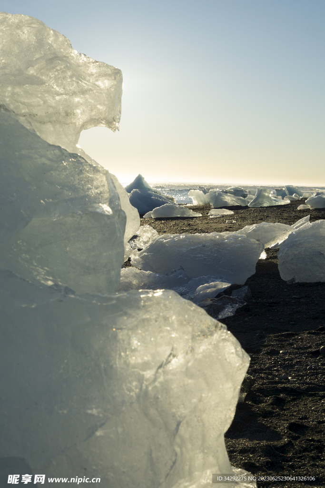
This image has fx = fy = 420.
Straight-line distance, the translucent ice chunk located at <203, 256> to pixel <90, 335>: 2.18 m.
The z-distance from the camera to pixel <305, 380> is 2.31 m.
The photo places the translucent ice chunk located at <203, 256> at a depth of 3.70 m.
The nearer to the camera, of pixel <51, 246> and pixel <90, 335>, is pixel <90, 335>.
The distance between the lens and pixel <162, 266> is 3.71 m.
A straight line from pixel <162, 266> to pixel <51, 246> would be 1.77 m long.
